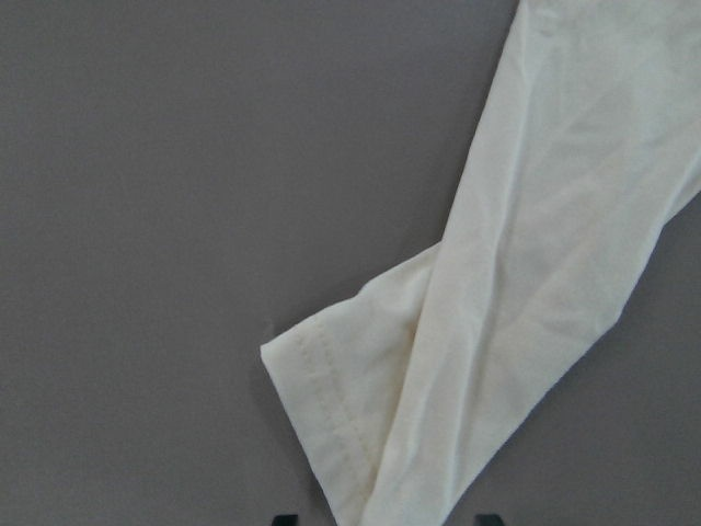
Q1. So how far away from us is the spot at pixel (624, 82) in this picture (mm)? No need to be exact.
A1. 182

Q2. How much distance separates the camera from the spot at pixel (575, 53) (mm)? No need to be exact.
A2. 182

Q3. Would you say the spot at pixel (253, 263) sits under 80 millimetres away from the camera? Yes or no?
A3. no

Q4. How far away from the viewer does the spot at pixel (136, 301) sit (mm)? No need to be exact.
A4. 164

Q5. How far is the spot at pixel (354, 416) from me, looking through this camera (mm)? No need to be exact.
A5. 164

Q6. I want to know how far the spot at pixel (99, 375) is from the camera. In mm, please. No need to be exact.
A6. 161

